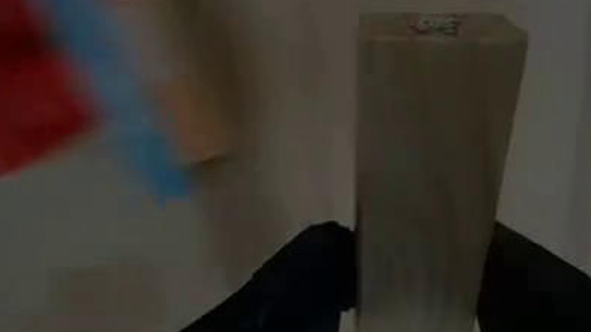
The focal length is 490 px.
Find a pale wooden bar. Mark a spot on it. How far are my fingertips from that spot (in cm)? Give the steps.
Where the fingertips would meet: at (410, 239), depth ≈ 10.9 cm
Pale wooden bar: at (434, 184), depth ≈ 8.1 cm
Forward = object depth − fingertip depth = 8.1 − 10.9 = -2.8 cm
Right of the fingertips ≈ 0.1 cm
Down from the fingertips ≈ -1.4 cm
Distance = √(forward² + right² + down²) = √((-2.8)² + 0.1² + (-1.4)²) = 3.1 cm
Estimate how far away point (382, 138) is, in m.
0.076
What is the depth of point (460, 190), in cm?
8.1
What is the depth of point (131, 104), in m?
0.150
